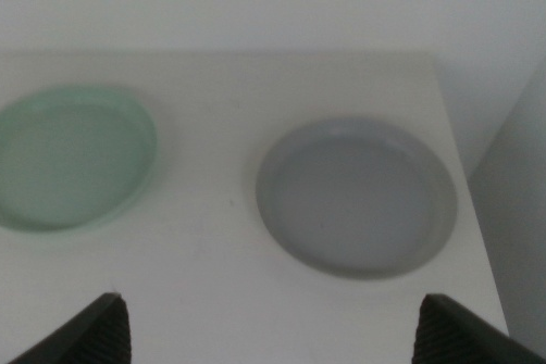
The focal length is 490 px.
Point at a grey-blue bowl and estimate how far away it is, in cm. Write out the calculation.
Pixel: (357, 196)
Edge pixels: (256, 197), (456, 197)
Size in pixels = 456 - 256 = 200 px
Actual size ~ 19.0 cm
Depth = focal length * actual size / size in pixels = 490 * 19.0 / 200 = 46.5 cm
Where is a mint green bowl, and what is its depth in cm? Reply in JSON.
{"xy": [61, 158], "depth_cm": 49.9}
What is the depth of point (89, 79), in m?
0.56
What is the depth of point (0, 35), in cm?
56.4
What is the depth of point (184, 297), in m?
0.42
